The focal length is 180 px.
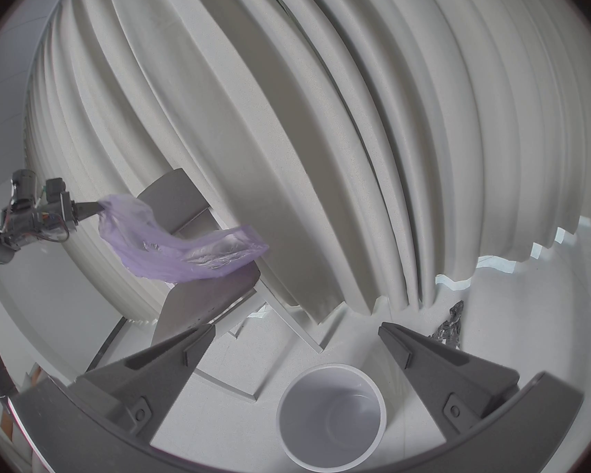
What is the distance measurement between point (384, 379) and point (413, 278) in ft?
1.061

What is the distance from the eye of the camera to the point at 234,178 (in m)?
0.427

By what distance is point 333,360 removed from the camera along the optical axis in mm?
547

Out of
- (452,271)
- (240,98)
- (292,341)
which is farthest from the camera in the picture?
(292,341)

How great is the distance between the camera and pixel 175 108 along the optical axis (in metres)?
0.320

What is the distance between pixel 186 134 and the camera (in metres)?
0.350

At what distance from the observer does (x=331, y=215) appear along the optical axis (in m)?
0.421

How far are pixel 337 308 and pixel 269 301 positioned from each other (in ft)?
1.282

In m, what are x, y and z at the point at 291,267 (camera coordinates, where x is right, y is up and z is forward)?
(-0.013, -0.098, 0.564)

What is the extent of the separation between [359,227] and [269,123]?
361 millimetres

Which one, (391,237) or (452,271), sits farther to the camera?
(452,271)

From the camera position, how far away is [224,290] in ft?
1.321

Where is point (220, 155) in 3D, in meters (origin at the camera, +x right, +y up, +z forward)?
(-0.185, 0.200, 0.399)

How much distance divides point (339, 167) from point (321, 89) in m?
0.191

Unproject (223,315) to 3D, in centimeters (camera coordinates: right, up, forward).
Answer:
(-18.0, -19.5, 40.1)

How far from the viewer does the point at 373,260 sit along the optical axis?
0.550m

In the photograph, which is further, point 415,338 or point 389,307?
point 389,307

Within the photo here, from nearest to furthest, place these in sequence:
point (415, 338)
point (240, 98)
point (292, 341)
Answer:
1. point (415, 338)
2. point (240, 98)
3. point (292, 341)

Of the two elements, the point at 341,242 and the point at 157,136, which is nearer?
the point at 341,242

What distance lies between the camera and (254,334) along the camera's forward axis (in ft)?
2.679

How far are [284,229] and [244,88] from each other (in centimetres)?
37.6

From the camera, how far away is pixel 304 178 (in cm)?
37.7

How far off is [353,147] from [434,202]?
0.316m
